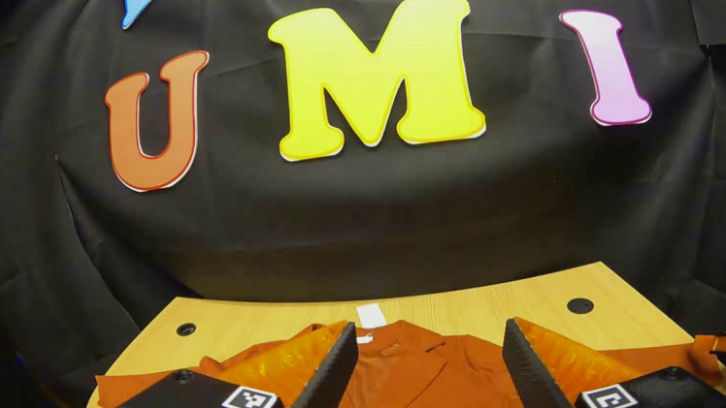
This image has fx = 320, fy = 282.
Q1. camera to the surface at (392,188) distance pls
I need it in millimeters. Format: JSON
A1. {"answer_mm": 534}

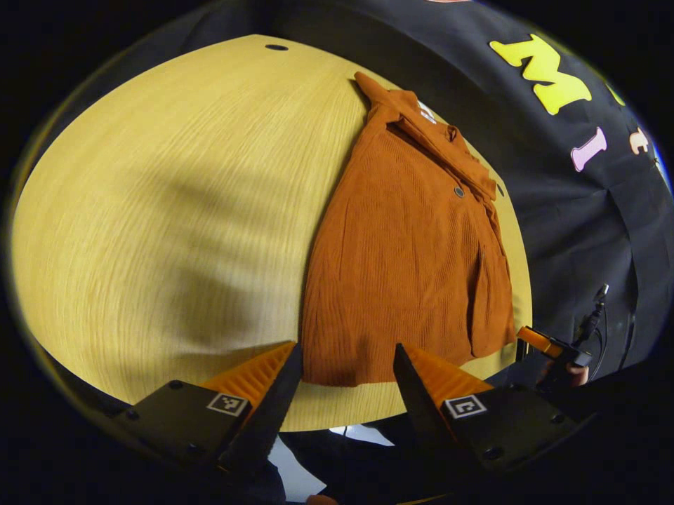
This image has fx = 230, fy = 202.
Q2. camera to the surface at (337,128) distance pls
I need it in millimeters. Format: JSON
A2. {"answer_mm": 207}

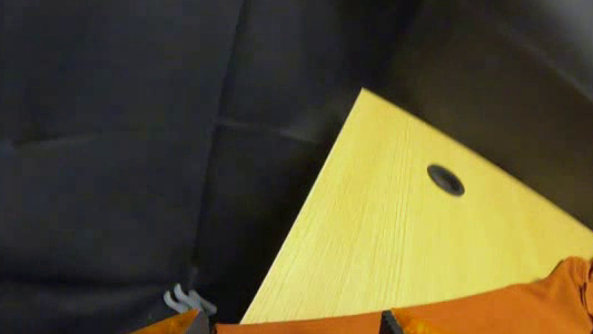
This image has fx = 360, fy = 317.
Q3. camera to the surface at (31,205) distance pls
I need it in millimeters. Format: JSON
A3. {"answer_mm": 362}

